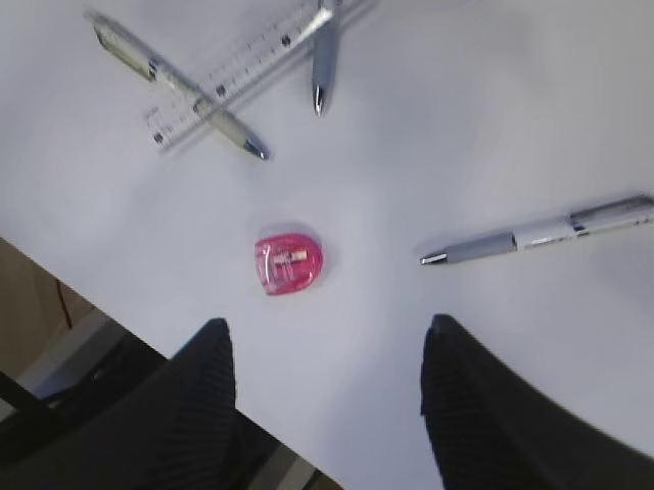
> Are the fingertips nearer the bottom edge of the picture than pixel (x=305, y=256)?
yes
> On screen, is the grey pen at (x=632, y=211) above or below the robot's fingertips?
above
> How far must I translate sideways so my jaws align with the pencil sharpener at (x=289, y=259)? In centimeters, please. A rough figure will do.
2 cm left
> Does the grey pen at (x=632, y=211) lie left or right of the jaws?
right
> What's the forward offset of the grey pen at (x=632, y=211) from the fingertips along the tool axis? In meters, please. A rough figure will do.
about 0.16 m
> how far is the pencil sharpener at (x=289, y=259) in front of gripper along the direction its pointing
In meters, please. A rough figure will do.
about 0.17 m
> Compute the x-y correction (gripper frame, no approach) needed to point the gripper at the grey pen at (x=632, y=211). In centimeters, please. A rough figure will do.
17 cm right, then 4 cm down
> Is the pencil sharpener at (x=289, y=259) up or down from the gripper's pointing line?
down
